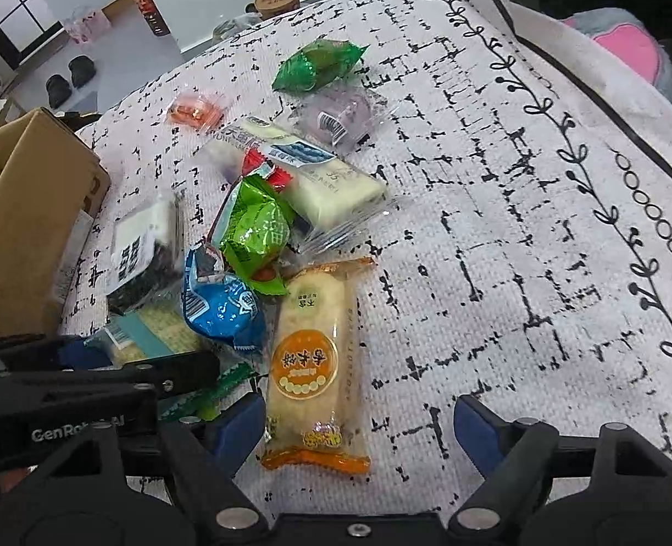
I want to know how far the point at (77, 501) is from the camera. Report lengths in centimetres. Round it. around 5 cm
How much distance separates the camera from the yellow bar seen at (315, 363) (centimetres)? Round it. around 17 cm
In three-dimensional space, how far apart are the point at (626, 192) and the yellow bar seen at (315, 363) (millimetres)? around 184 mm
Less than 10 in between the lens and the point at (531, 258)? yes
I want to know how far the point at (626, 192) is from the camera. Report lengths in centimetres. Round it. around 18 cm
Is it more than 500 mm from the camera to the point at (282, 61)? no
